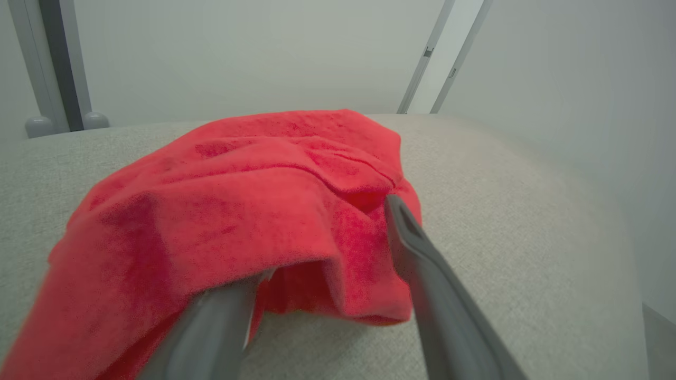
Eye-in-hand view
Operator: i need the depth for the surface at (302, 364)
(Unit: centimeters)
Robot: 12.7 centimeters from the camera.
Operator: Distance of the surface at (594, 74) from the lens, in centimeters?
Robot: It's roughly 70.4 centimeters from the lens.
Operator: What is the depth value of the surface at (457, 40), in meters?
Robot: I'd say 0.992 meters.
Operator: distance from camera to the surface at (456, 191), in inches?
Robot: Depth: 12.5 inches.
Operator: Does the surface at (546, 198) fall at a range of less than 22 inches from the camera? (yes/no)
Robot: Yes
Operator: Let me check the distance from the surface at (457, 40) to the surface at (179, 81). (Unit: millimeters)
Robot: It comes to 987 millimeters.
